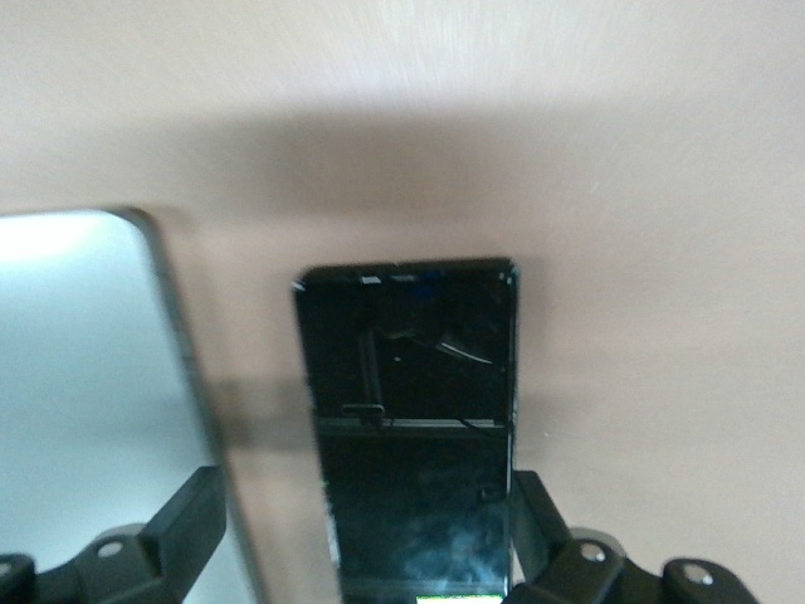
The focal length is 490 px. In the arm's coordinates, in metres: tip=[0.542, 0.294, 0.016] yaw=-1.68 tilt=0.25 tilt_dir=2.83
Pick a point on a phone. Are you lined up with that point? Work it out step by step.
Phone: at (409, 415)
Spot straight below the gripper: (374, 478)
Error right in the image ≈ 0.011 m
Error up in the image ≈ 0.026 m
Image right, in the arm's axes = (cos(yaw), sin(yaw)) = (cos(-1.68), sin(-1.68)) = (-0.109, -0.994)
Image up, in the arm's axes = (-sin(yaw), cos(yaw)) = (0.994, -0.109)
Move = error right * image right + error up * image up = 0.011 * (-0.109, -0.994) + 0.026 * (0.994, -0.109) = (0.025, -0.014) m
Target = tip + move = (0.542, 0.294) + (0.025, -0.014) = (0.567, 0.280) m
Distance to move = sqrt(0.025^2 + (-0.014)^2) = 0.029 m
Lined up (within 0.02 m)? 0.029 >= 0.02, so no
